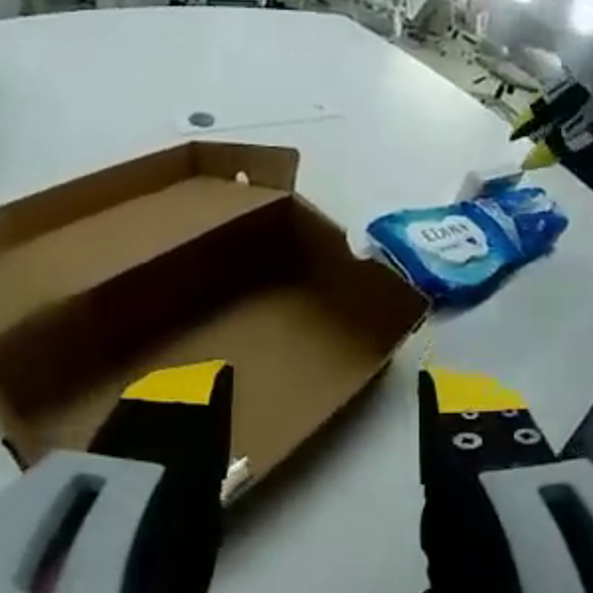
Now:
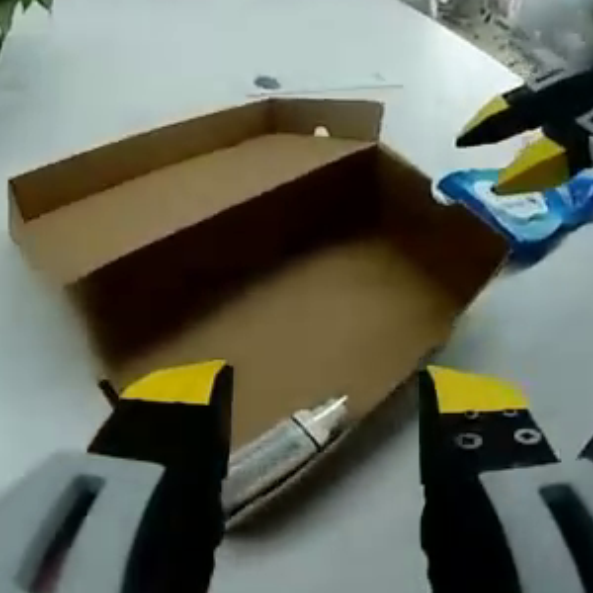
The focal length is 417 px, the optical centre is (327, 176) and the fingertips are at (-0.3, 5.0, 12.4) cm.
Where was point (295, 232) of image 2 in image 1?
[214, 283]
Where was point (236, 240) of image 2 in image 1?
[152, 292]
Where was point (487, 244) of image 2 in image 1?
[404, 297]
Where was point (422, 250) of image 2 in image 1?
[338, 302]
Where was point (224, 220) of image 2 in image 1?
[139, 274]
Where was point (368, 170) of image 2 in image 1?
[284, 221]
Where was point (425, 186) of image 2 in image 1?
[341, 238]
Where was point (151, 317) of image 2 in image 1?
[65, 372]
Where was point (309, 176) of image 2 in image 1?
[224, 228]
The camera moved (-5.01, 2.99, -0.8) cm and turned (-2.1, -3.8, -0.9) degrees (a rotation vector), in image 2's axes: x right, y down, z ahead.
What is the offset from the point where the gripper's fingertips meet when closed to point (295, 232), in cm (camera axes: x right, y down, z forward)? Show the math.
Match in image 1: (214, 283)
Lens distortion: too large to triangulate
Depth ≈ 35.2 cm
Right of the camera = (x − centre x) × depth ÷ focal length = (295 − 327) × 35.2 ÷ 417 = -2.7 cm
Down from the camera = (y − centre y) × depth ÷ focal length = (232 − 176) × 35.2 ÷ 417 = 4.7 cm
Offset = (right, down, depth) − fingertips = (-2.7, 4.7, 35.2) − (-0.3, 5.0, 12.4) = (-2.4, -0.3, 22.8) cm
Is that point where the fingertips would close? no
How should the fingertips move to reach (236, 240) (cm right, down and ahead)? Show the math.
Match in image 1: (152, 292)
Lens distortion: too large to triangulate
Depth ≈ 29.7 cm
Right of the camera ≈ -6.6 cm
Down from the camera ≈ 4.7 cm
Offset = (right, down, depth) − fingertips = (-6.6, 4.7, 29.7) − (-0.3, 5.0, 12.4) = (-6.3, -0.3, 17.3) cm
Is that point where the fingertips would close? no
